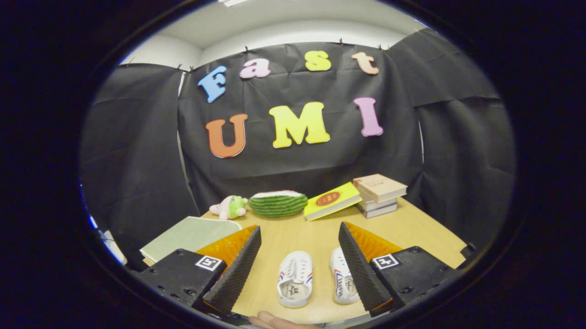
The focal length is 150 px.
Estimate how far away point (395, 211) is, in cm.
54.0
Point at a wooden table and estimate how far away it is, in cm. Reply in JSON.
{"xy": [412, 228], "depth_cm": 37.0}
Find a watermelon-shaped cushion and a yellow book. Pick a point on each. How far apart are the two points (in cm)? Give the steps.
Watermelon-shaped cushion: at (278, 203), depth ≈ 65.6 cm
Yellow book: at (332, 200), depth ≈ 65.6 cm
Difference across the image ≈ 25.0 cm
Depth difference = 65.6 - 65.6 = 0.0 cm
Total distance = √(difference across the image² + depth difference²) = √(25.0² + 0.0²) = 25.0 cm
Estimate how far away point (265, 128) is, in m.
0.925
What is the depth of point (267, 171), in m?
0.948
